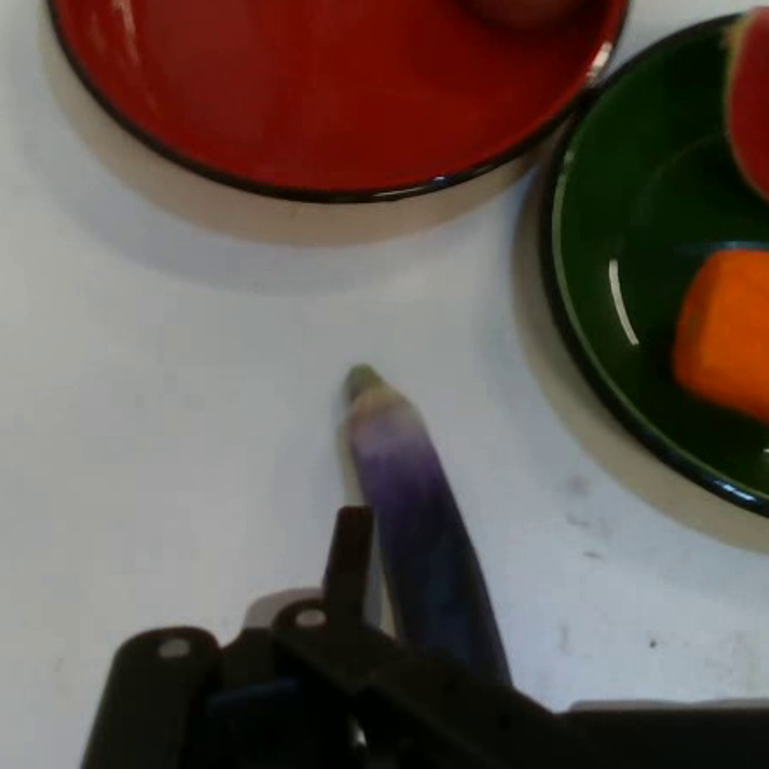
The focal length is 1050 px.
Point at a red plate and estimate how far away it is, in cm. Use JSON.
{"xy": [275, 92], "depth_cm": 45.4}
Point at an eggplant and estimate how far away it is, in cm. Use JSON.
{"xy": [417, 525], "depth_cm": 35.3}
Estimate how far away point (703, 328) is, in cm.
36.3
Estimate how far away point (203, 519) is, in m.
0.382
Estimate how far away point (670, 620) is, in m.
0.374
